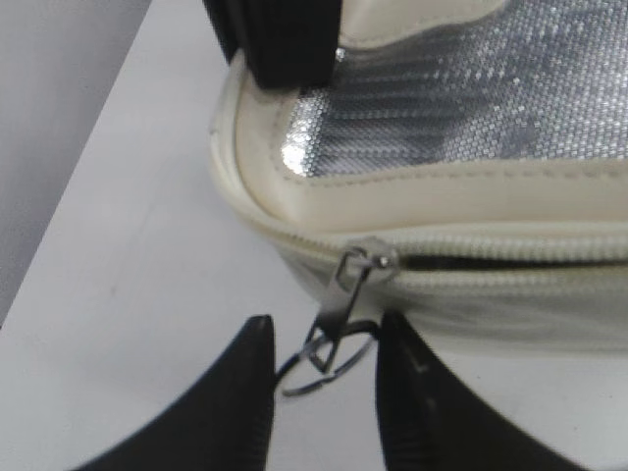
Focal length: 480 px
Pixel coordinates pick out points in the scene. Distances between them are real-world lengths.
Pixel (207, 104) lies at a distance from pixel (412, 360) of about 29.3 centimetres.
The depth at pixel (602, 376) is 19.2 centimetres.
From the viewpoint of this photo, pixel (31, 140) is 40.3 centimetres away.
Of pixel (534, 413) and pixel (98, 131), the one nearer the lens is pixel (534, 413).
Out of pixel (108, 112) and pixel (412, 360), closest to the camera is pixel (412, 360).
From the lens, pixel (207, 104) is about 34.8 centimetres away.
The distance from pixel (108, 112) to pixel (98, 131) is 1.8 centimetres.
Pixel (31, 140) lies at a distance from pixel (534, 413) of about 40.9 centimetres.
